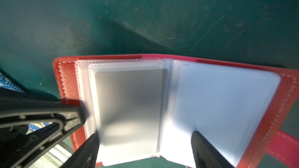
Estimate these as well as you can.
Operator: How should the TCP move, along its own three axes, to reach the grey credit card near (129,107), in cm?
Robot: I'd say 1.4 cm to the left, 2.9 cm up and 0.8 cm forward.
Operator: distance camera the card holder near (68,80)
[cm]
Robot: It's about 8.1 cm away.
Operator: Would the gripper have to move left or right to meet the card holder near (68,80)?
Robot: Hmm, left.
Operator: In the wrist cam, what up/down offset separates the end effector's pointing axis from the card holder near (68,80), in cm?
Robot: I'd say 5.1 cm up.
